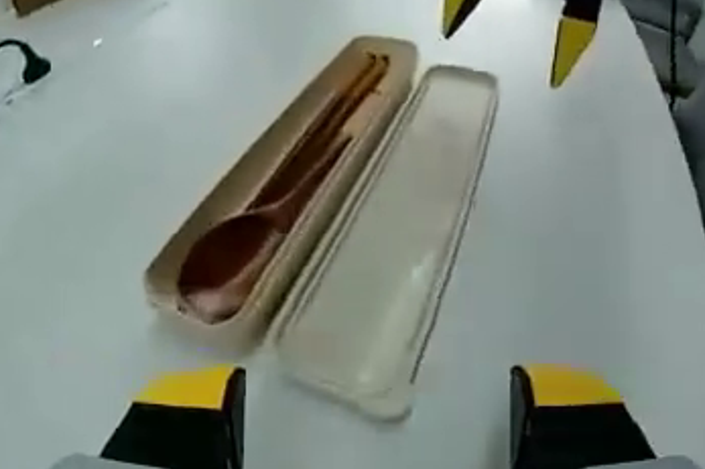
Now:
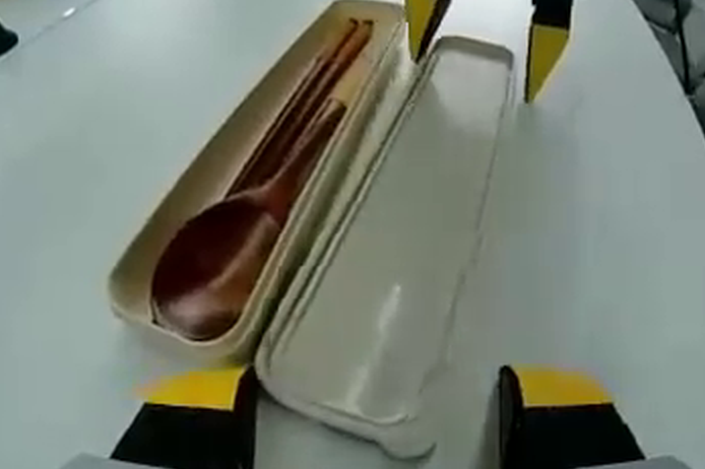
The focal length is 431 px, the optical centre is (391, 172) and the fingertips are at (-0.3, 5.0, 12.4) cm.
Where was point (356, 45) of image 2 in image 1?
[373, 79]
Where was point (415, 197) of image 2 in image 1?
[405, 211]
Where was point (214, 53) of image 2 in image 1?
[237, 81]
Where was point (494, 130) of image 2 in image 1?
[475, 150]
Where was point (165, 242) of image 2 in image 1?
[191, 245]
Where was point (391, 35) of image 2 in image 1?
[404, 69]
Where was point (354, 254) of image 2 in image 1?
[350, 258]
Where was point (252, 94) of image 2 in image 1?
[271, 125]
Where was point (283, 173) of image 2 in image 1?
[294, 194]
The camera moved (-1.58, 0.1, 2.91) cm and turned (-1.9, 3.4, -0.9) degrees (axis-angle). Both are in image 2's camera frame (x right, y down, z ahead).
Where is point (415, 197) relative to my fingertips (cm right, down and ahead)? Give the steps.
In image 1: (405, 211)
Lens distortion: small
Without the rotation = (405, 211) rotated by (1.9, -3.4, 0.9) degrees = (379, 197)
Disparity in x = 379 − 415 = -36 px
Pixels from centre = 379 − 391 = -12 px
Depth = (focal length × move right − pixels from centre × move ahead) / disparity = (431 × (-1.58) − (-12) × 2.91) / (-36) = (-680.98 − (-34.92)) / (-36) = -646.06 / (-36) = 17.9 cm
Right of the camera = (x − centre x) × depth / focal length = (415 − 391) × 17.9 / 431 = 1.0 cm
Down from the camera = (y − centre y) × depth / focal length = (197 − 172) × 17.9 / 431 = 1.0 cm
From the fingertips = (right, down, depth) − fingertips = (1.0, 1.0, 17.9) − (-0.3, 5.0, 12.4) = (1.3, -4.0, 5.5) cm
Between the fingers? no
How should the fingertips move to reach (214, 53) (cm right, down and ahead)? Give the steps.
In image 1: (237, 81)
Lens distortion: too large to triangulate
Estimated depth ≈ 26.7 cm
Right of the camera ≈ -12.0 cm
Down from the camera ≈ -8.1 cm
From the fingertips = (right, down, depth) − fingertips = (-12.0, -8.1, 26.7) − (-0.3, 5.0, 12.4) = (-11.7, -13.1, 14.3) cm
Between the fingers? no
